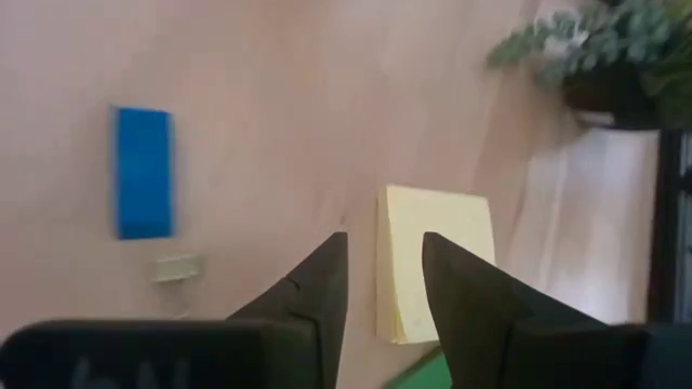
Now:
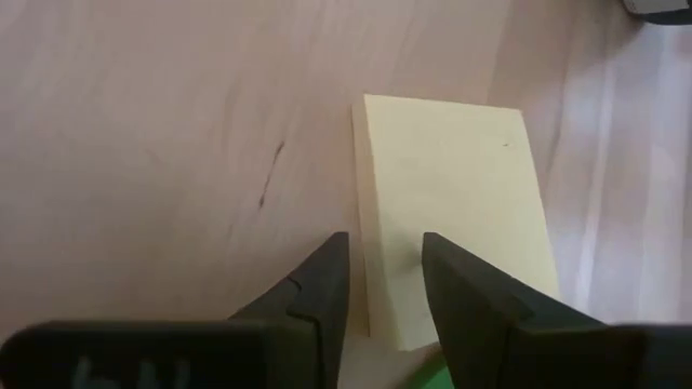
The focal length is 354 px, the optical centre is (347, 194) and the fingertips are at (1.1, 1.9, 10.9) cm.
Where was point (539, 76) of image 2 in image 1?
[508, 164]
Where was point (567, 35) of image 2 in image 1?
[531, 134]
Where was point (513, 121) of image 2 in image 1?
[479, 205]
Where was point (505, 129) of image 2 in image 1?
[474, 211]
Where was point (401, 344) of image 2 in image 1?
[403, 338]
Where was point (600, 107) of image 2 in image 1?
[555, 184]
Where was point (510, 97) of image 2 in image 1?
[486, 182]
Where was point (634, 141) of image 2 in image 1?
[581, 210]
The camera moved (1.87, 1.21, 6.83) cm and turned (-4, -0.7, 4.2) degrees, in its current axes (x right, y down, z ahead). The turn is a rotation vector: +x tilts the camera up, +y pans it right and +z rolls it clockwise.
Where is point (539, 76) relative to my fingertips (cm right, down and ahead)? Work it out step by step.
Same point in image 1: (508, 164)
Lens distortion: small
Without the rotation = (508, 164) rotated by (4, 0.7, -4.2) degrees = (511, 127)
Shift in y = 127 − 76 = 51 px
Pixels from centre = 127 − 194 = -67 px
Depth = (focal length × move down − pixels from centre × move ahead) / shift = (354 × 1.21 − (-67) × 6.83) / 51 = (428.34 − (-457.61)) / 51 = 885.95 / 51 = 17.4 cm
Right of the camera = (x − centre x) × depth / focal length = (539 − 347) × 17.4 / 354 = 9.4 cm
Down from the camera = (y − centre y) × depth / focal length = (76 − 194) × 17.4 / 354 = -5.8 cm
From the fingertips = (right, down, depth) − fingertips = (9.4, -5.8, 17.4) − (1.1, 1.9, 10.9) = (8.3, -7.7, 6.5) cm
Between the fingers? no
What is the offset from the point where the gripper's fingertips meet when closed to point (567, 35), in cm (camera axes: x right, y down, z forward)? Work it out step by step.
Same point in image 1: (531, 134)
Lens distortion: small
Without the rotation = (531, 134) rotated by (4, 0.7, -4.2) degrees = (534, 94)
Shift in y = 94 − 35 = 59 px
Pixels from centre = 94 − 194 = -100 px
Depth = (focal length × move down − pixels from centre × move ahead) / shift = (354 × 1.21 − (-100) × 6.83) / 59 = (428.34 − (-683)) / 59 = 1111.34 / 59 = 18.8 cm
Right of the camera ≈ 11.8 cm
Down from the camera ≈ -8.6 cm
From the fingertips = (right, down, depth) − fingertips = (11.8, -8.6, 18.8) − (1.1, 1.9, 10.9) = (10.7, -10.5, 7.9) cm
Between the fingers? no
